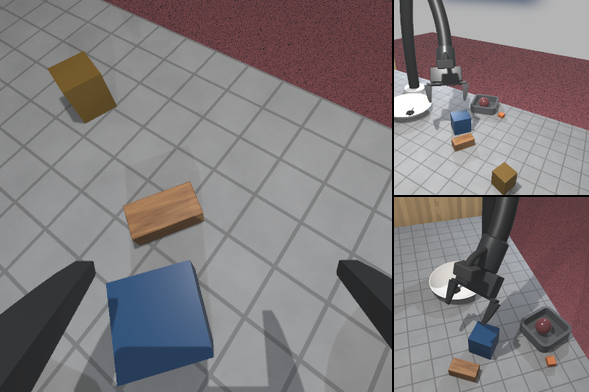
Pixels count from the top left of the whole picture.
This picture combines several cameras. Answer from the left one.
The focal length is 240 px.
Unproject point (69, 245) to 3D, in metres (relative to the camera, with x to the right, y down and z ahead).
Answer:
(-0.119, 0.046, 0.228)

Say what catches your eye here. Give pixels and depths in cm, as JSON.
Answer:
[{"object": "block", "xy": [158, 322], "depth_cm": 14.8}]

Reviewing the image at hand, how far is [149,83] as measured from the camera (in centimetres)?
30.2

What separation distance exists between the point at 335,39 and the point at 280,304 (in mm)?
1934

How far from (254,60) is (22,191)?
1.626 meters

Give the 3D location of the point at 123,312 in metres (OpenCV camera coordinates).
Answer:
(-0.046, 0.073, 0.151)

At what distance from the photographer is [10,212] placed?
0.245 meters

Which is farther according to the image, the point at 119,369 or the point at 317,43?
the point at 317,43

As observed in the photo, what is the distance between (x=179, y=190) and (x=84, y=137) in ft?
0.466

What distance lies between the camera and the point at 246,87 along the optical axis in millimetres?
290

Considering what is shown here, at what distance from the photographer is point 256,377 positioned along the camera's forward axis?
18.0 cm

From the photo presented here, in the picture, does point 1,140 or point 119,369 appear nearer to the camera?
point 119,369

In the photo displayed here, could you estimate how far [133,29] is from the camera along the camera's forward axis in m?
0.344

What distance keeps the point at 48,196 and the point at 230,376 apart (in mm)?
233

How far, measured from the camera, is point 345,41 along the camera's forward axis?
1.543 meters

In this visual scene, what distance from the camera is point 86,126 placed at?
28.1 cm

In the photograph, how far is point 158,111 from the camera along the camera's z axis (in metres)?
0.284
